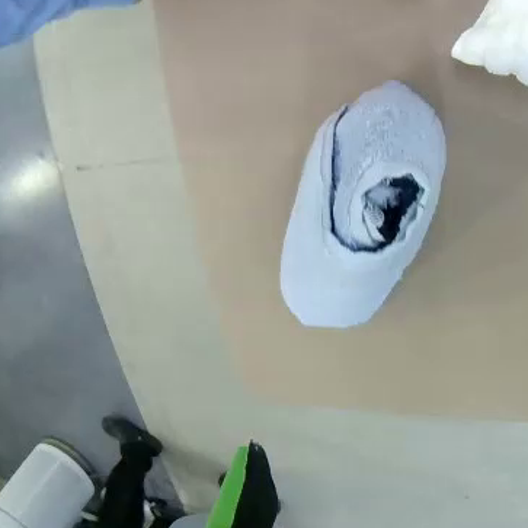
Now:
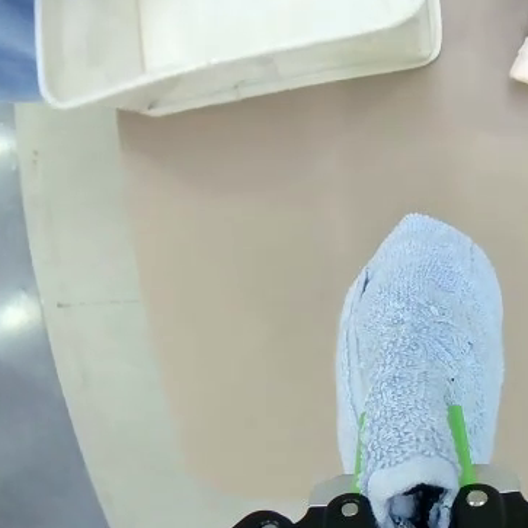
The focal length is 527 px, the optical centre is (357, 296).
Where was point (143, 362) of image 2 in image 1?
[168, 226]
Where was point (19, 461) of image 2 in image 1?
[40, 334]
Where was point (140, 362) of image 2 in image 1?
[165, 226]
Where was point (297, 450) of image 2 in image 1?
[367, 356]
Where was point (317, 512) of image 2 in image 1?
on the gripper
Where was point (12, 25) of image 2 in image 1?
out of view
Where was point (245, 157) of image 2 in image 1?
out of view
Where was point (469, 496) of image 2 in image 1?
on the gripper
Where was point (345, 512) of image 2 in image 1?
on the gripper
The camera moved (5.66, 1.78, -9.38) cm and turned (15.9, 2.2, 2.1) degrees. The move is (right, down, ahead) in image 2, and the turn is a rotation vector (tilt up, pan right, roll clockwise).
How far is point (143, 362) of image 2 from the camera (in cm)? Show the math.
Match in image 1: (168, 226)
Lens distortion: too large to triangulate
Depth ≈ 154.7 cm
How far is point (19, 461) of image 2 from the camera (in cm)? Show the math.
Match in image 1: (40, 334)
Lens distortion: too large to triangulate
Depth ≈ 185.0 cm
